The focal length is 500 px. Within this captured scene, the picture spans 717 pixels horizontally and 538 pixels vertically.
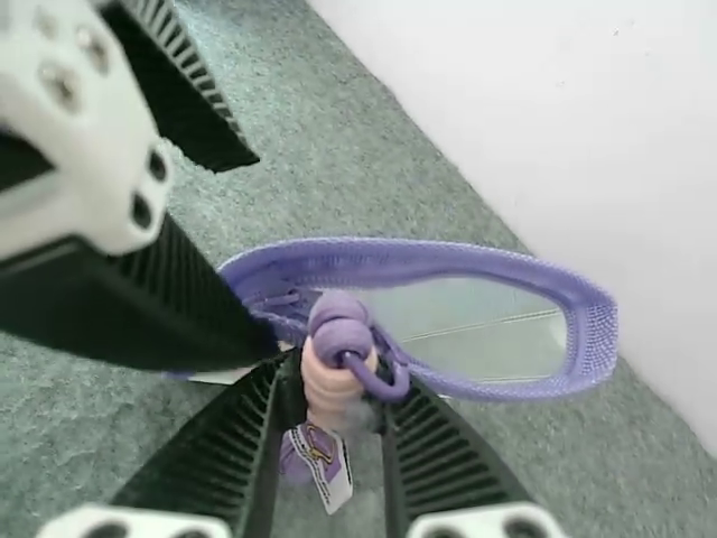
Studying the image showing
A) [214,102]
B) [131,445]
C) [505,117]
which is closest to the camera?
[214,102]

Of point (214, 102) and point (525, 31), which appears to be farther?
point (525, 31)

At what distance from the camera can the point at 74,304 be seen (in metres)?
0.077

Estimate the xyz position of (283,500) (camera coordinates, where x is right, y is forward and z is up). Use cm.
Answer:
(-4.9, 29.0, -13.2)

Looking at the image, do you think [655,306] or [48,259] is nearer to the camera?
[48,259]

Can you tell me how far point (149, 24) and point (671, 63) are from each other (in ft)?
1.269

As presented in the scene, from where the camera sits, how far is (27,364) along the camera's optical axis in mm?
270

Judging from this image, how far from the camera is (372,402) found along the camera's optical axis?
0.111 metres

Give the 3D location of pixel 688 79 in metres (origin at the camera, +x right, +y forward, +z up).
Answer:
(0.226, 0.359, 0.136)

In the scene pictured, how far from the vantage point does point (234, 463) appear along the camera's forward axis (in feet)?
0.288

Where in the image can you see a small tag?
[319,476]

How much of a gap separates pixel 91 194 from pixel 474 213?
17.31 inches

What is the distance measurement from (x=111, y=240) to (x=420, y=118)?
0.478 m

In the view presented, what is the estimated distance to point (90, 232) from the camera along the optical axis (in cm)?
7.0

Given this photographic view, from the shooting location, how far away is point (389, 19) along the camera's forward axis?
483 mm

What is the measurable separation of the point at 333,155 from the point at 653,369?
351 millimetres

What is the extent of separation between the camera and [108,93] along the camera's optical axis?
0.069 m

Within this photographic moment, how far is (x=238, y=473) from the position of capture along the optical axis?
85 millimetres
